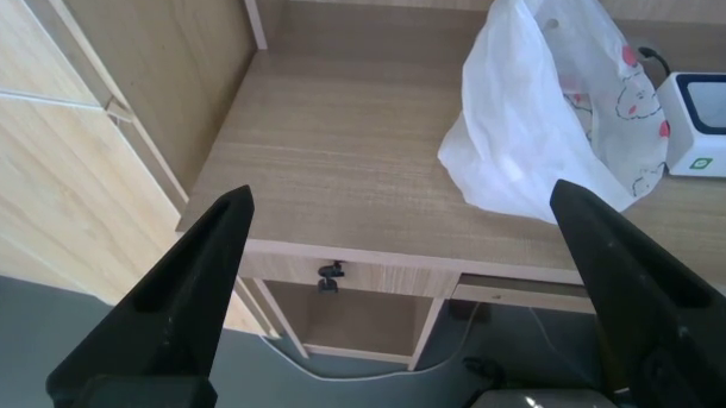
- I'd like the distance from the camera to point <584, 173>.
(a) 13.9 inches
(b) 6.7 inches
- (a) 13.9 inches
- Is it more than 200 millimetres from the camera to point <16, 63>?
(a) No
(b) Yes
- (b) Yes
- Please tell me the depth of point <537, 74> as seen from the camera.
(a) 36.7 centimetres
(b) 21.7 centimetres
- (a) 36.7 centimetres
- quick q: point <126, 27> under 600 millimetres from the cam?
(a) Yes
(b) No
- (a) Yes
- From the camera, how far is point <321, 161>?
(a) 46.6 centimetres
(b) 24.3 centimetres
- (a) 46.6 centimetres
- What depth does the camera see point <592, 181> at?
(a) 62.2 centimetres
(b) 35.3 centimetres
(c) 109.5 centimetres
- (b) 35.3 centimetres
